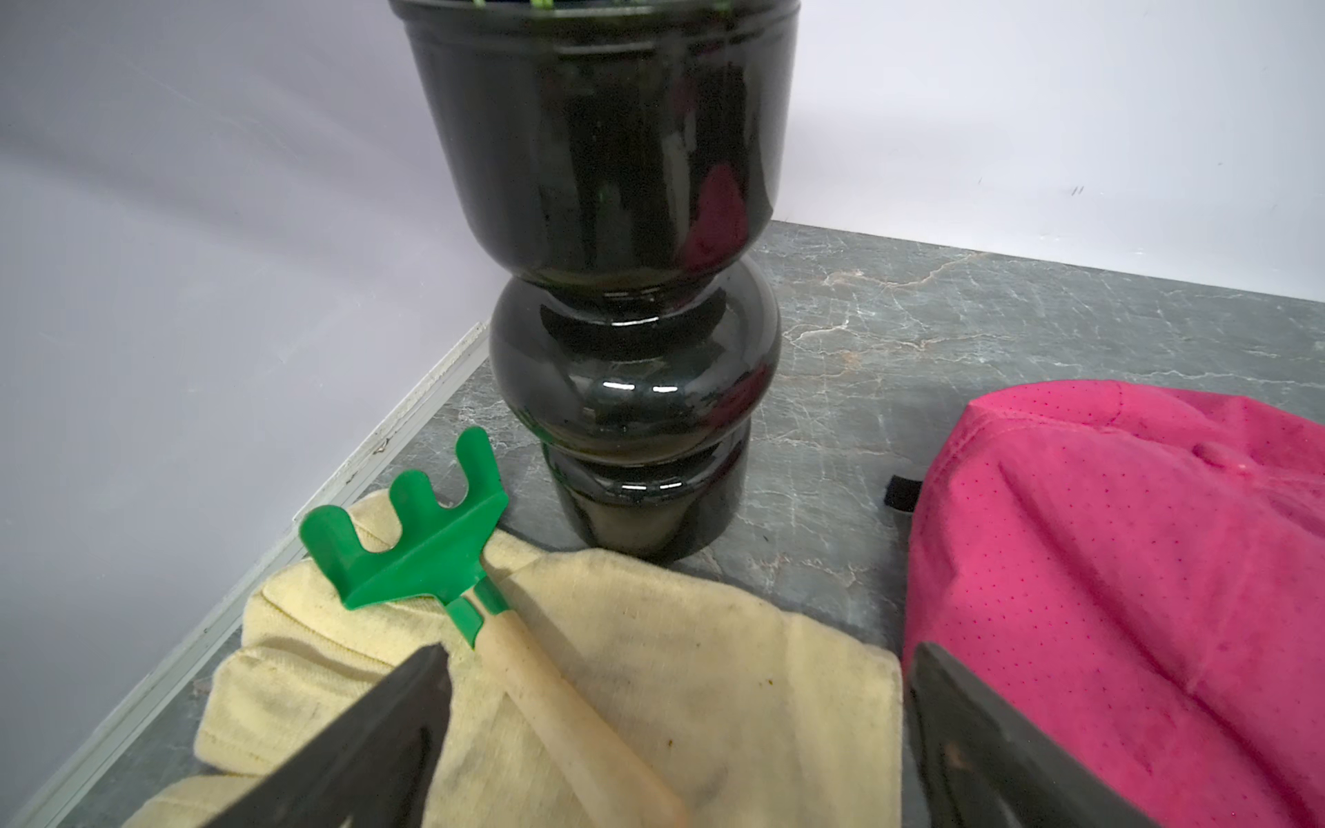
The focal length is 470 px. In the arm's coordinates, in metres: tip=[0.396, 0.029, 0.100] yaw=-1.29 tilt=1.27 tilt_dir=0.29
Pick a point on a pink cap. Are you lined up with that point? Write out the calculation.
Pink cap: pixel (1118, 573)
Spot straight below the gripper: (673, 766)
Gap right in the image ≈ 0.136 m
Gap up in the image ≈ 0.036 m
Image right, in the arm's axes = (cos(yaw), sin(yaw)) = (cos(-1.29), sin(-1.29)) = (0.277, -0.961)
Image up, in the arm's axes = (-sin(yaw), cos(yaw)) = (0.961, 0.277)
Move = gap right × image right + gap up × image up = 0.136 × (0.277, -0.961) + 0.036 × (0.961, 0.277) = (0.072, -0.121) m
Goal = tip + move = (0.396, 0.029) + (0.072, -0.121) = (0.468, -0.092) m
Length of the move = √(0.072² + (-0.121)²) = 0.141 m
Lined up (within 0.02 m)? 0.141 ≥ 0.02, so no
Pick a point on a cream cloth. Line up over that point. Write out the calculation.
Cream cloth: pixel (753, 688)
Spot straight below the gripper: (673, 766)
Gap right in the image ≈ 0.029 m
Gap up in the image ≈ 0.021 m
Image right, in the arm's axes = (cos(yaw), sin(yaw)) = (cos(-1.29), sin(-1.29)) = (0.277, -0.961)
Image up, in the arm's axes = (-sin(yaw), cos(yaw)) = (0.961, 0.277)
Move = gap right × image right + gap up × image up = 0.029 × (0.277, -0.961) + 0.021 × (0.961, 0.277) = (0.028, -0.022) m
Goal = tip + move = (0.396, 0.029) + (0.028, -0.022) = (0.424, 0.007) m
Length of the move = √(0.028² + (-0.022)²) = 0.036 m
Already lined up (within 0.02 m)? 0.036 ≥ 0.02, so no
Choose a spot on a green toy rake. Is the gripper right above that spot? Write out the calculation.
Green toy rake: pixel (424, 530)
Spot straight below the gripper: (673, 766)
Gap right in the image ≈ -0.108 m
Gap up in the image ≈ 0.077 m
Image right, in the arm's axes = (cos(yaw), sin(yaw)) = (cos(-1.29), sin(-1.29)) = (0.277, -0.961)
Image up, in the arm's axes = (-sin(yaw), cos(yaw)) = (0.961, 0.277)
Move = gap right × image right + gap up × image up = -0.108 × (0.277, -0.961) + 0.077 × (0.961, 0.277) = (0.044, 0.125) m
Goal = tip + move = (0.396, 0.029) + (0.044, 0.125) = (0.440, 0.154) m
Length of the move = √(0.044² + 0.125²) = 0.133 m
Lined up (within 0.02 m)? 0.133 ≥ 0.02, so no
